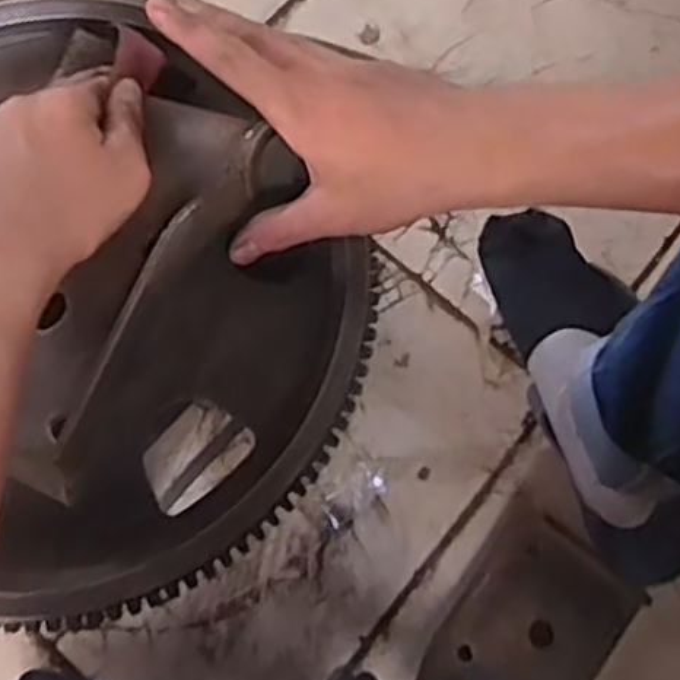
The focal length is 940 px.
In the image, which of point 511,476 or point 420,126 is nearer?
point 420,126

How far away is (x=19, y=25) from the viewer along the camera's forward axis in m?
0.486

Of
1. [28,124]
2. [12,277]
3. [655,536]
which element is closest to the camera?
[12,277]

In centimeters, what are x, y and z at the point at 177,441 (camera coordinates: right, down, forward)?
(-13.3, 7.9, 78.9)

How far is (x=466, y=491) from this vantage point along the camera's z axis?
2.566ft

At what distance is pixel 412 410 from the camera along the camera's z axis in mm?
797

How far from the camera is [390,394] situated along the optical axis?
2.621 ft

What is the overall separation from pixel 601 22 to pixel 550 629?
1.743ft

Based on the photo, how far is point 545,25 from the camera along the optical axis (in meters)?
0.864

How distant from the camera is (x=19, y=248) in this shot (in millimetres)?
356

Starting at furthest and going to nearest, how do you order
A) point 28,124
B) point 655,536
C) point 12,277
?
point 655,536 > point 28,124 > point 12,277

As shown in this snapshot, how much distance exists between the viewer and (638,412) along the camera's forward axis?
0.623 metres

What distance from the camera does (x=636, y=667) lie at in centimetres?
75.4

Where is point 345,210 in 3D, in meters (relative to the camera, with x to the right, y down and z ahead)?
(0.002, -0.058, 0.413)

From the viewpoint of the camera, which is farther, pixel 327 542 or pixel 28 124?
pixel 327 542

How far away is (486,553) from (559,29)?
0.471 m

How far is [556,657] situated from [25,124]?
1.831ft

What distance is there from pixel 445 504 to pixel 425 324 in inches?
5.67

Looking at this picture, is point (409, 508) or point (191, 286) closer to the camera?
point (191, 286)

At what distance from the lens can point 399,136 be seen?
0.383m

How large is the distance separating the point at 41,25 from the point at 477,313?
0.451 metres

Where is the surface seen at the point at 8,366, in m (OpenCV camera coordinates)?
(-0.116, 0.008, 0.331)

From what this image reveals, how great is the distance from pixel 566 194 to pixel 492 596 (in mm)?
445
